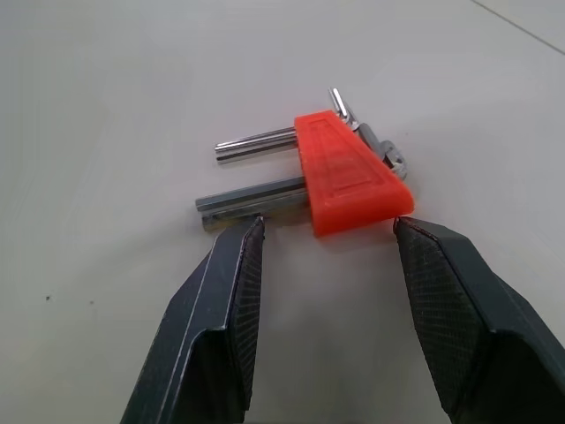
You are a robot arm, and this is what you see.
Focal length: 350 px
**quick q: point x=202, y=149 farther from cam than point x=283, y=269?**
Yes

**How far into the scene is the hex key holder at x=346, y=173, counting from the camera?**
Roughly 107 mm from the viewpoint.

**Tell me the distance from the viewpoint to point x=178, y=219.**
Roughly 116 mm from the viewpoint.

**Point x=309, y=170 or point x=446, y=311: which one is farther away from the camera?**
Point x=309, y=170 lies farther out.

